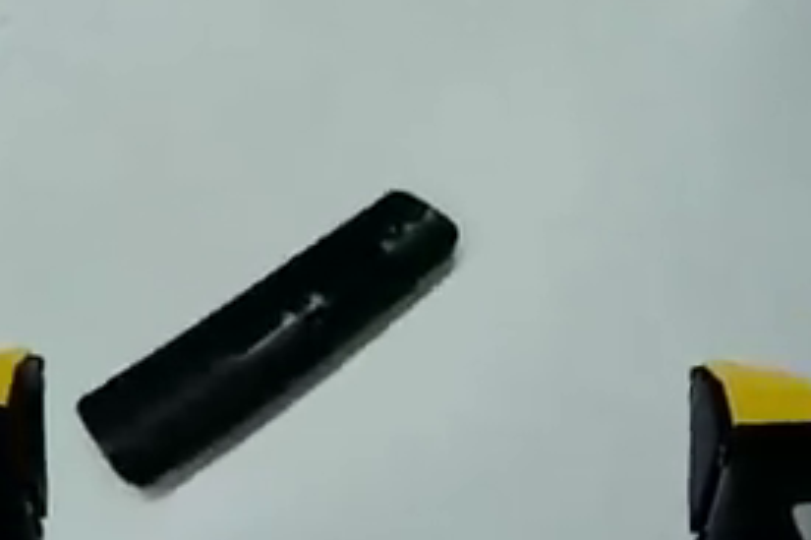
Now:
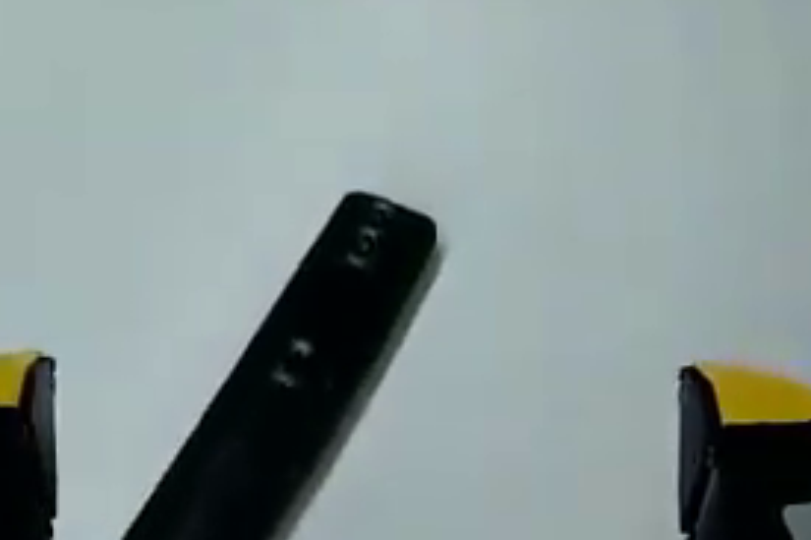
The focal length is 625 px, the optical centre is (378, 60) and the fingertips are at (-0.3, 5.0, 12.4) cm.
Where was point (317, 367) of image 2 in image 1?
[318, 312]
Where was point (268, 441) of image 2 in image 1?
[252, 362]
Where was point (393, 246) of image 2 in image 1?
[419, 239]
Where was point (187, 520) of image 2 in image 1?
[154, 411]
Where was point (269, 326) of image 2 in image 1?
[287, 270]
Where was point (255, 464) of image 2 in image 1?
[232, 378]
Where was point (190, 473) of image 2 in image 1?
[172, 364]
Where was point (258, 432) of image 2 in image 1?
[246, 353]
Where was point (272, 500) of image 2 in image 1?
[237, 408]
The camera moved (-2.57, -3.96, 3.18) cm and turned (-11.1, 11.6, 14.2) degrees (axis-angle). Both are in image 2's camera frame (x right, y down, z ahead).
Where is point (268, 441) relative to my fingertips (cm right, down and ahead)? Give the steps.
In image 1: (252, 362)
Lens distortion: too large to triangulate
Depth ≈ 15.9 cm
Right of the camera ≈ -3.3 cm
Down from the camera ≈ 11.3 cm
Offset = (right, down, depth) - fingertips = (-3.3, 11.3, 15.9) - (-0.3, 5.0, 12.4) = (-3.0, 6.3, 3.5) cm
Would closing now pinch that exact spot? no
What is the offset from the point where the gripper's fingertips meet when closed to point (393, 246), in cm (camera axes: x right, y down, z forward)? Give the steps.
In image 1: (419, 239)
Lens distortion: small
Corrected for the turn = (419, 239) rotated by (11.1, -11.6, -14.2) degrees = (320, 115)
Disparity in y = 115 - 246 = -131 px
Pixels from centre = 115 - 60 = 55 px
Depth = (focal length · move down - pixels from centre · move ahead) / disparity = (625 · (-3.96) - 55 · 3.18) / (-131) = (-2475 - 174.9) / (-131) = -2649.9 / (-131) = 20.2 cm
Right of the camera ≈ 0.5 cm
Down from the camera ≈ 6.2 cm
Offset = (right, down, depth) - fingertips = (0.5, 6.2, 20.2) - (-0.3, 5.0, 12.4) = (0.8, 1.2, 7.8) cm
Would closing now pinch that exact spot? no
